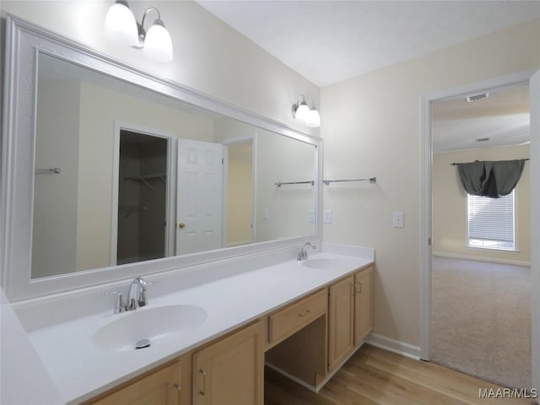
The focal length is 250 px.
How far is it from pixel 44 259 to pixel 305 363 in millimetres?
1614

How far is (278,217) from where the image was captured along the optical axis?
7.23ft

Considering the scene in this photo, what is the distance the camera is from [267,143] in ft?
6.79

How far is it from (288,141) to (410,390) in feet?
6.73

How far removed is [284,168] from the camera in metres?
2.29

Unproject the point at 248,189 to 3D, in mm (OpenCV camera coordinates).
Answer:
(-165, -100, 1953)

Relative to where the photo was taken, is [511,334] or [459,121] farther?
[459,121]

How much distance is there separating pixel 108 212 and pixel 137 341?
23.5 inches

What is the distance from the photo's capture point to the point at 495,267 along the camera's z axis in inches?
194

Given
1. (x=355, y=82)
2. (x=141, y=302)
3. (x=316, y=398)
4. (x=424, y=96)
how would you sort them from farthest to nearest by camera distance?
1. (x=355, y=82)
2. (x=424, y=96)
3. (x=316, y=398)
4. (x=141, y=302)

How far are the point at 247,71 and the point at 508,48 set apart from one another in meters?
1.80

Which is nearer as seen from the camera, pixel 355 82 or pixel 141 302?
pixel 141 302

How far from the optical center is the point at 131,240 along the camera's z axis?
1270 millimetres

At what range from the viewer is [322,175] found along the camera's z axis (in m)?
2.62

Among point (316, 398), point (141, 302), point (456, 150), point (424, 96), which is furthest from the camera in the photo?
point (456, 150)

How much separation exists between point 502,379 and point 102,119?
299 cm

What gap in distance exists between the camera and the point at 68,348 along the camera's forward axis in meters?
0.84

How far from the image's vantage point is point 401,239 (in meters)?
2.16

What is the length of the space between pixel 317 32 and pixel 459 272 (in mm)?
4797

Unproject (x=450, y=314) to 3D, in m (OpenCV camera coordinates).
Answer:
(2.05, 1.26, 2.88)

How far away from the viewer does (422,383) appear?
1.77m

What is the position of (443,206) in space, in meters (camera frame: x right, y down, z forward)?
(4.04, 0.09, 5.93)
